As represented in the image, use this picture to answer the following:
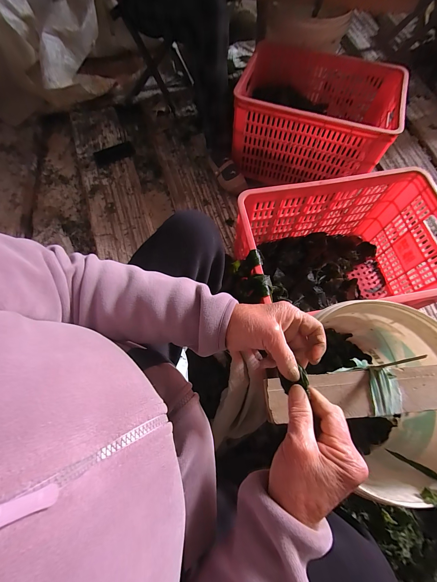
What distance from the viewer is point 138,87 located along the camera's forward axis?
109.2 centimetres

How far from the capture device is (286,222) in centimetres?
78.0

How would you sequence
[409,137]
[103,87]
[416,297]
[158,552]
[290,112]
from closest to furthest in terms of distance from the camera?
[158,552], [416,297], [290,112], [103,87], [409,137]

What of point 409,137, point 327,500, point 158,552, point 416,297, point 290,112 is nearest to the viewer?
point 158,552

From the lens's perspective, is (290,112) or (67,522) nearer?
(67,522)

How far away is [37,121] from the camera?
105.9cm

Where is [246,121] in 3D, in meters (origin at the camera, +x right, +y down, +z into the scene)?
(0.091, -0.553, 0.817)

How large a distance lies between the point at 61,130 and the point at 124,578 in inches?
55.23

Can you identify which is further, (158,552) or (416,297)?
(416,297)

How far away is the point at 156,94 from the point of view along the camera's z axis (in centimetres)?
106.8

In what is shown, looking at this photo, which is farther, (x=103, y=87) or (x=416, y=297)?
(x=103, y=87)

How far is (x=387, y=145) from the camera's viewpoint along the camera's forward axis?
787mm

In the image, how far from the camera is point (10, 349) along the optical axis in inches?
5.49

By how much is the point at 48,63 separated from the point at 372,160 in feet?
4.173

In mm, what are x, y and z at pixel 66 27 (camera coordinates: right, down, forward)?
(-583, -1012, 963)

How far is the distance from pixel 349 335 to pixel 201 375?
390 millimetres

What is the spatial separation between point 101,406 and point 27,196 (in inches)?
43.25

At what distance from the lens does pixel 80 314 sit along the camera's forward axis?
0.869 feet

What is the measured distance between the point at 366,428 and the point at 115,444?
0.622 m

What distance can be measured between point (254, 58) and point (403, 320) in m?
0.932

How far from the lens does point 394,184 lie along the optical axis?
726mm

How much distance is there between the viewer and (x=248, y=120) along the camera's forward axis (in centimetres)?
81.3

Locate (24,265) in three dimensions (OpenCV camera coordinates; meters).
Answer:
(-0.167, -0.022, 0.215)
